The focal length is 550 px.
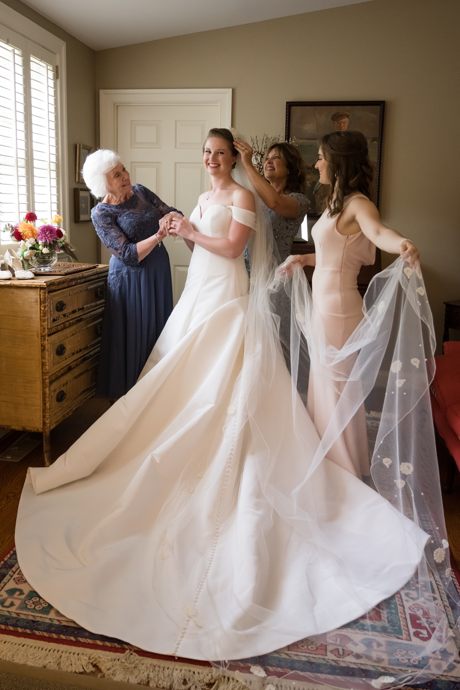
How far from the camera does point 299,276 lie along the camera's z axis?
2568mm

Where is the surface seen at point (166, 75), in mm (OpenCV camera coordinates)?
(-564, -2399, 4895)

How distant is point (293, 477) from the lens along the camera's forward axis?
2.25 meters

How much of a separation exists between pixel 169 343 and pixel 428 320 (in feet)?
4.23

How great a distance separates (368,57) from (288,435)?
372 centimetres

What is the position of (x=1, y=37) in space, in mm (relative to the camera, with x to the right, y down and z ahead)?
(-1425, -1923, 3436)

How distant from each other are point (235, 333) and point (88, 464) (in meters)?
0.90

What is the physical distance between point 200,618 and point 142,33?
4594 millimetres

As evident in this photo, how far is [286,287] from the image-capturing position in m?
2.60

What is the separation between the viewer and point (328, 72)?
4699 millimetres

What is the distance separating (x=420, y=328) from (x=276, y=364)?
70 centimetres

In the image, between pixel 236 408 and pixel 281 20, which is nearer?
pixel 236 408

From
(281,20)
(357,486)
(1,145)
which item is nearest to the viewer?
(357,486)

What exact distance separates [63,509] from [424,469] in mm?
1464

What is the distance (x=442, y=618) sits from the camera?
1.74 m

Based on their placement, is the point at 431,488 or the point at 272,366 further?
the point at 272,366

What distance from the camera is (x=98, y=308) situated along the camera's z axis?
340 centimetres

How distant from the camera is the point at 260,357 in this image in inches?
97.5

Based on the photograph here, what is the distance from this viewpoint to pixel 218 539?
2076mm

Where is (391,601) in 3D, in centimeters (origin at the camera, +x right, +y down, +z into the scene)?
(55, 88, 188)

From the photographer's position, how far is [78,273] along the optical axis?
3.05 metres

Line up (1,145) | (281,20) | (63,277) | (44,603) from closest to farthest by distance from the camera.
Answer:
(44,603)
(63,277)
(1,145)
(281,20)

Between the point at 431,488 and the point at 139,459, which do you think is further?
the point at 139,459
